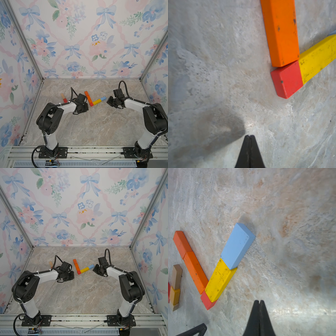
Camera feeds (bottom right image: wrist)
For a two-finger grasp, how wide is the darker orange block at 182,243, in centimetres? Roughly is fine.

That'd be about 3cm.

